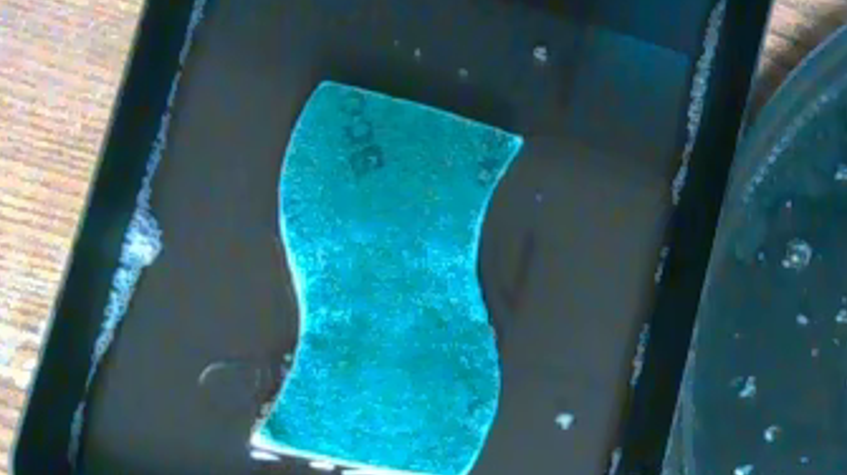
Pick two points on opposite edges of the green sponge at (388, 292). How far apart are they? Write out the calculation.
Actual span: about 12.2 cm
Edge pixels: (374, 466), (405, 101)
Span in the image = sqrt((405 - 374)^2 + (466 - 101)^2) = 366 px
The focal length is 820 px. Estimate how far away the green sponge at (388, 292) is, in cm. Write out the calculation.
Distance = focal length * actual span / span in the image = 820 * 12.2 / 366 = 27.3 cm
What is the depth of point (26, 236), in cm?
26.5
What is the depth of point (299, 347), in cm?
27.1
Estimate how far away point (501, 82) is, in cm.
28.9
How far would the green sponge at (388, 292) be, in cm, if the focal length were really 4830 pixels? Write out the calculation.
Distance = focal length * actual span / span in the image = 4830 * 12.2 / 366 = 161.0 cm
